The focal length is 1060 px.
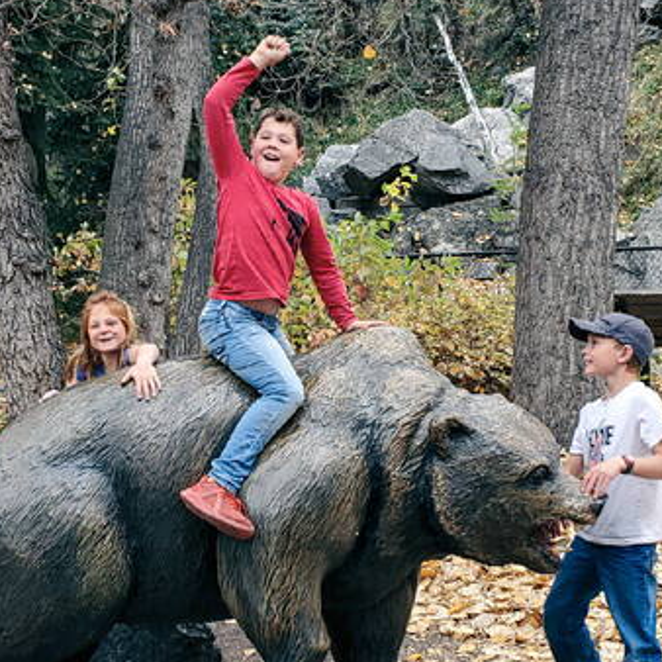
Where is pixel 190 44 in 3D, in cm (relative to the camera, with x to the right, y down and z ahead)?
(-97, -198, 744)

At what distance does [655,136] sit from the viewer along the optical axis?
21231 millimetres

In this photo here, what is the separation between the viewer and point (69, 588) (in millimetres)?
3722

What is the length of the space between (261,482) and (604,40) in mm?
5276

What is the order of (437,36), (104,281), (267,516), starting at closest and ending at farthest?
(267,516) → (104,281) → (437,36)

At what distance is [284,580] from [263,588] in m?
0.08

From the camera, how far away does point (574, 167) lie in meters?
7.78

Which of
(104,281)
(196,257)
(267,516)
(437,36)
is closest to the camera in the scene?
(267,516)

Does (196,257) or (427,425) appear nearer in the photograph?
(427,425)

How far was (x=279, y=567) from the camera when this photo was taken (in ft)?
12.1

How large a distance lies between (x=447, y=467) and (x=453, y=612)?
9.08 ft

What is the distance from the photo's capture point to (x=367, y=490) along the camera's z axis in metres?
3.83

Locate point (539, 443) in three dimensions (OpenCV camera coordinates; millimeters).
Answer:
(764, 417, 3943)

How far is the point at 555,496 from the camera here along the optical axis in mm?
3851

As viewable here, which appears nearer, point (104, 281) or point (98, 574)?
point (98, 574)

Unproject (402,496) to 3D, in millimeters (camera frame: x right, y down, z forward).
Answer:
(260, 605, 3865)

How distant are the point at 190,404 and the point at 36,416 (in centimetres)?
63

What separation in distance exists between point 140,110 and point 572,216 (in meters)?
3.26

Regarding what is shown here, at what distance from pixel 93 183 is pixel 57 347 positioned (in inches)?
388

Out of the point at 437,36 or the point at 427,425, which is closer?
the point at 427,425

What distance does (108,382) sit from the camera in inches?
162

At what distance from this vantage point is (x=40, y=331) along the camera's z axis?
6.46m

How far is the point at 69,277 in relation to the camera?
1555cm
